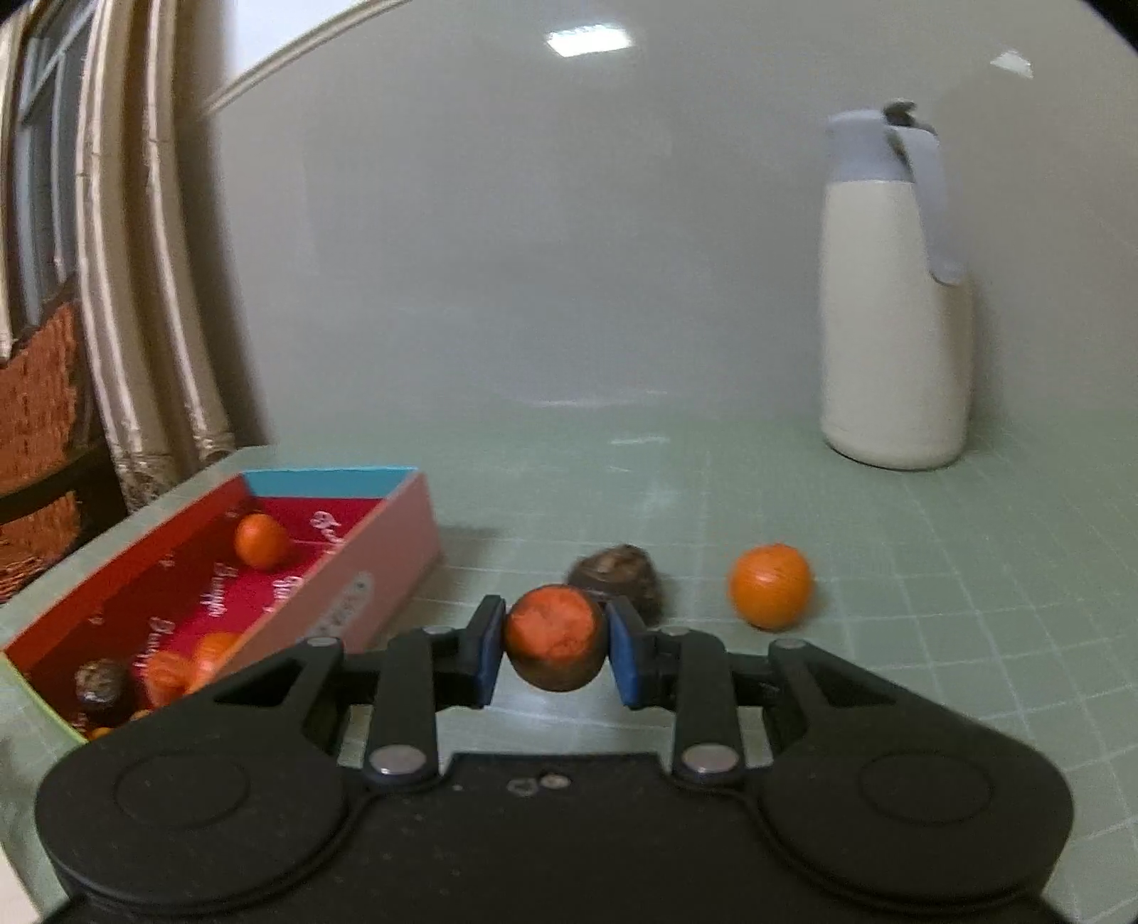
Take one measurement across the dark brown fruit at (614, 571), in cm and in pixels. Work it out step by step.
Actual span ≈ 4.2 cm
Opposite edges: (584, 556), (664, 596)
Span in the image = √((664 - 584)² + (596 - 556)²) = 89 px
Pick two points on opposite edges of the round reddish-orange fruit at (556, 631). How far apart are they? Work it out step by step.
Actual span ≈ 2.5 cm
Opposite edges: (556, 585), (556, 691)
Span in the image = 691 - 585 = 106 px
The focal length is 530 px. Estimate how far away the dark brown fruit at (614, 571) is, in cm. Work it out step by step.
Distance from the camera = focal length · actual span / span in the image = 530 · 4.2 / 89 = 25.0 cm
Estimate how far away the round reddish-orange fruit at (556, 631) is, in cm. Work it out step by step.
Distance from the camera = focal length · actual span / span in the image = 530 · 2.5 / 106 = 12.5 cm
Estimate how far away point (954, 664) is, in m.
0.167
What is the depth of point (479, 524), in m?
0.353
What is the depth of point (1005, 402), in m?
0.375
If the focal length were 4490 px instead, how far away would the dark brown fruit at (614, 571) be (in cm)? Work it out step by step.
Distance from the camera = focal length · actual span / span in the image = 4490 · 4.2 / 89 = 211.9 cm
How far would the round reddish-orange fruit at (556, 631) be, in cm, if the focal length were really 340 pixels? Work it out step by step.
Distance from the camera = focal length · actual span / span in the image = 340 · 2.5 / 106 = 8.0 cm
